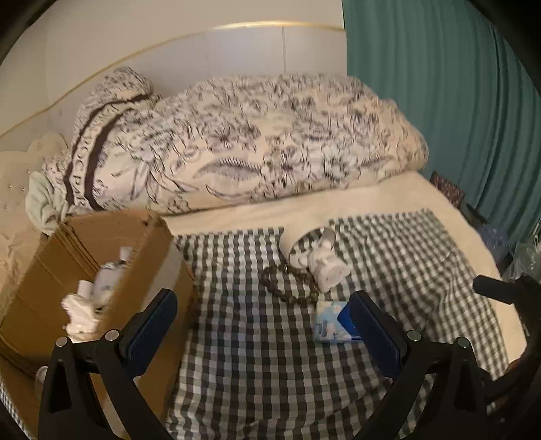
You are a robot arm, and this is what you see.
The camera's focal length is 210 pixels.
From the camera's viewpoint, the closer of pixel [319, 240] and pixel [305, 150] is pixel [319, 240].
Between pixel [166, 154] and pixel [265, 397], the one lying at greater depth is pixel [166, 154].
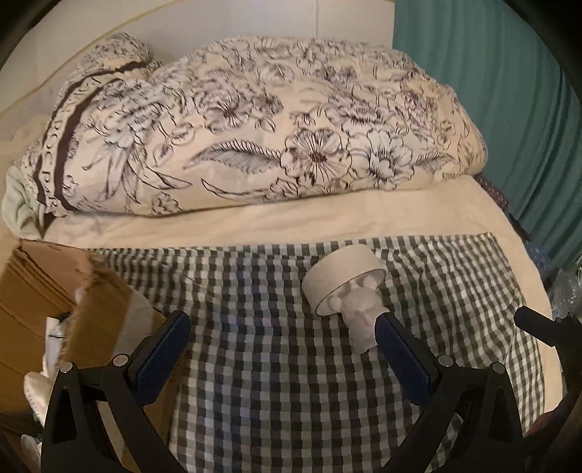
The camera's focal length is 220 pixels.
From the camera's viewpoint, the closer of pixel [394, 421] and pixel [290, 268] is pixel [394, 421].
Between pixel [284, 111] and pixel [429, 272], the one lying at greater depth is pixel [284, 111].
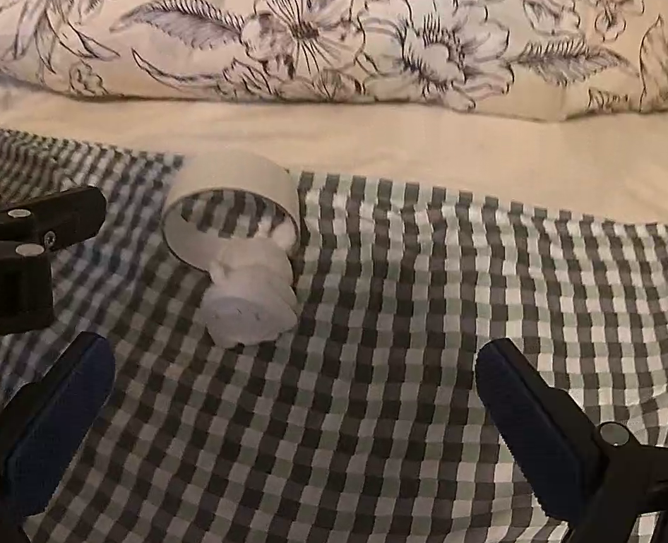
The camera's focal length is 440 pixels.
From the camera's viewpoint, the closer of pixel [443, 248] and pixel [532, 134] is pixel [443, 248].
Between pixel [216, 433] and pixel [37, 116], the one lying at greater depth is pixel [37, 116].
